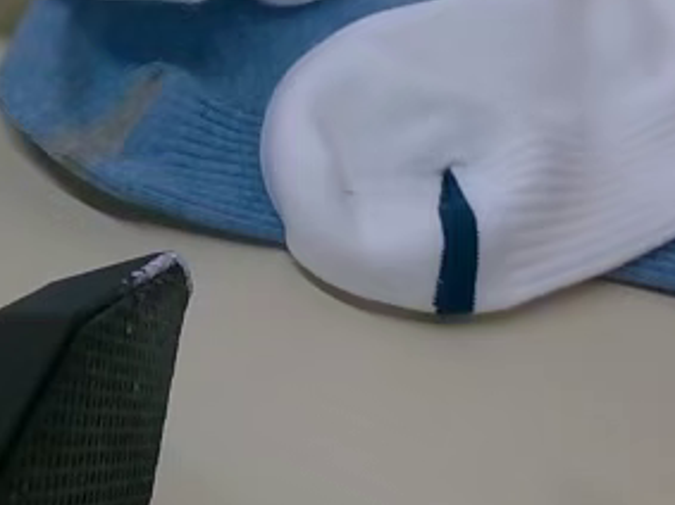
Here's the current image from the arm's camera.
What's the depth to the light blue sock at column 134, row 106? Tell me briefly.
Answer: Maybe 0.202 m.
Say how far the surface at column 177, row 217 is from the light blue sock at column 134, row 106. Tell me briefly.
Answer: Roughly 0.029 m in a straight line.
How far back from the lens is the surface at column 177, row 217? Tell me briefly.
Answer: Close to 0.192 m.
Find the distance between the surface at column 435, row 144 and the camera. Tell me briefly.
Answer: 0.199 m from the camera.
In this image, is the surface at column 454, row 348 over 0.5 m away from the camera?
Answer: Nope.
